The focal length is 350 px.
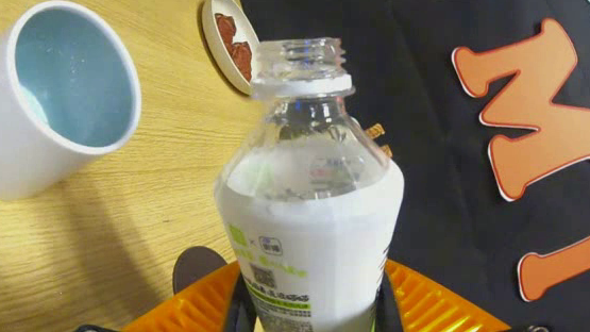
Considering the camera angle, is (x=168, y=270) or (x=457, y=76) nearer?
(x=168, y=270)

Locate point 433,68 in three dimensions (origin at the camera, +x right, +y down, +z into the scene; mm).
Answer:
(260, -205, 594)

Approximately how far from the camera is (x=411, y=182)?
0.62m

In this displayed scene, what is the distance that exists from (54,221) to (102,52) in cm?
14.0

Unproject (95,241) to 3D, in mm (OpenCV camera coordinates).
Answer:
(-148, 69, 225)

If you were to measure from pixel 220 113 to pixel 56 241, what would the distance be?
29.2 centimetres

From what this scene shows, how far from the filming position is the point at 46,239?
0.19 m

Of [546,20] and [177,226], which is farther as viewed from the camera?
[546,20]

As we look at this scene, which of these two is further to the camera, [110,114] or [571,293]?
[571,293]

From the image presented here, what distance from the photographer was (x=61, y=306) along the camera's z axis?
6.78 inches

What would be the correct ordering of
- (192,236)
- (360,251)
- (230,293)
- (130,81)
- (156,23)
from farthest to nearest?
(156,23)
(192,236)
(130,81)
(230,293)
(360,251)

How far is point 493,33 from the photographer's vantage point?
554 mm

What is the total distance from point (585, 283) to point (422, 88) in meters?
0.64

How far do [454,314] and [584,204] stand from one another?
678 mm

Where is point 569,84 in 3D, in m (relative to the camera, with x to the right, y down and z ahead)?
(0.543, -0.163, 0.516)

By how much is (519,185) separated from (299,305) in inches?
24.07

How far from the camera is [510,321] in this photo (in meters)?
0.58

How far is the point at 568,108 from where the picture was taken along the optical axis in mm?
517

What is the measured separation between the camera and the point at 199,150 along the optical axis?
0.38m

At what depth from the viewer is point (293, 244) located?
0.09 meters

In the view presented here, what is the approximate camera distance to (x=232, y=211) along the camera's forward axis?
9.6cm

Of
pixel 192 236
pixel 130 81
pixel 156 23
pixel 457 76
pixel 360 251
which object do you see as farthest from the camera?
pixel 457 76

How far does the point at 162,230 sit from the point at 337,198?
24.5 cm
